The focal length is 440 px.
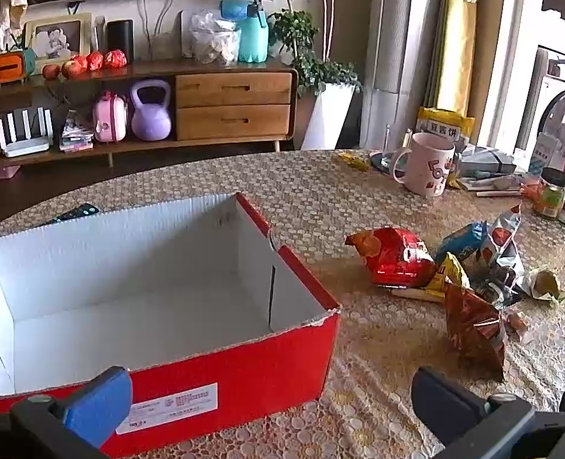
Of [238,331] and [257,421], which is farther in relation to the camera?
[238,331]

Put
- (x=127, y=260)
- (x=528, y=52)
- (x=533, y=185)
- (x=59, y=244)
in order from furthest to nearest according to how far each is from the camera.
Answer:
(x=528, y=52), (x=533, y=185), (x=127, y=260), (x=59, y=244)

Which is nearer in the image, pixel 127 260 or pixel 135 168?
pixel 127 260

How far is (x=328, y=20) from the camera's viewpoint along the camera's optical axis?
191.0cm

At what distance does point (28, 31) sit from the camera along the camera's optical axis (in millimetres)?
1700

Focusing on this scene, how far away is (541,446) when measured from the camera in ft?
0.25

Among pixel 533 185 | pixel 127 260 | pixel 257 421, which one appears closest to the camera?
pixel 257 421

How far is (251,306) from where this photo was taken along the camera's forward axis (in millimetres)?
479

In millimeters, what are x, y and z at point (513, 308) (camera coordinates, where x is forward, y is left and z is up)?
(507, -301, -97)

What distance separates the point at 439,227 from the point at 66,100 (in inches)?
69.90

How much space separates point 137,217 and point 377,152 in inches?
25.02

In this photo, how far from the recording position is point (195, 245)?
48.7 centimetres

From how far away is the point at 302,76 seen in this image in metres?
1.88

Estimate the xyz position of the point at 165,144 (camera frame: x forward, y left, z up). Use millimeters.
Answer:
(1870, 512, 380)

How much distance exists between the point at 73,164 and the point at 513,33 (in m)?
2.18

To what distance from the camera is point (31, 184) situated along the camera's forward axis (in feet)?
5.93

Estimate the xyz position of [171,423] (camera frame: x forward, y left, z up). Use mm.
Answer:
(301, 85, -146)

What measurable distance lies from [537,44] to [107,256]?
2132 mm

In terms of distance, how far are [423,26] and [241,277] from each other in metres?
1.77

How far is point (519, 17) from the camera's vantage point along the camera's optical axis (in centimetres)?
160.4

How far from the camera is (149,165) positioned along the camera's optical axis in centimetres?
196.3

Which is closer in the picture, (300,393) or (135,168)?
(300,393)

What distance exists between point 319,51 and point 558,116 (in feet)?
4.27
